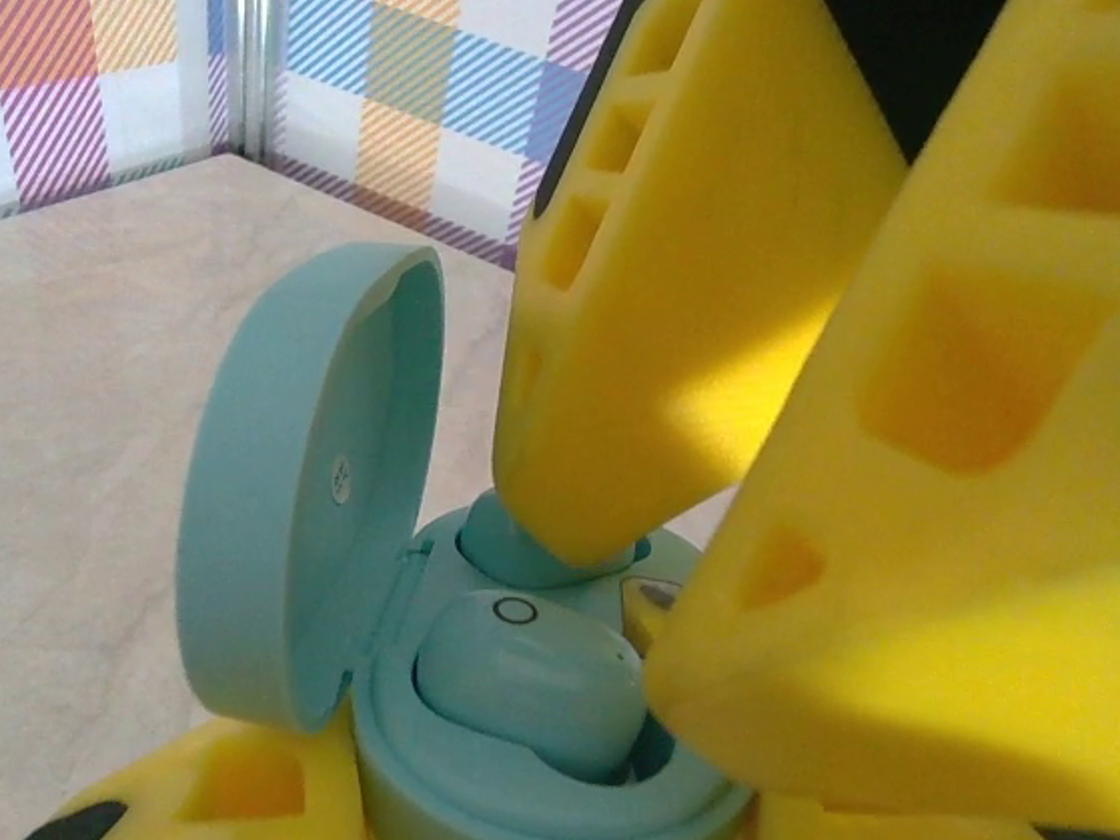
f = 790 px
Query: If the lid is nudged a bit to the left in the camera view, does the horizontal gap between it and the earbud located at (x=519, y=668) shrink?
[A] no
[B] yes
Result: A
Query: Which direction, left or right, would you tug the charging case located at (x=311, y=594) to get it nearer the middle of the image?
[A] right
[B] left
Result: A
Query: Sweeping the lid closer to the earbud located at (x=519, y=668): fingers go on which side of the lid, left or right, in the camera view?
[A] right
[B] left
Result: B
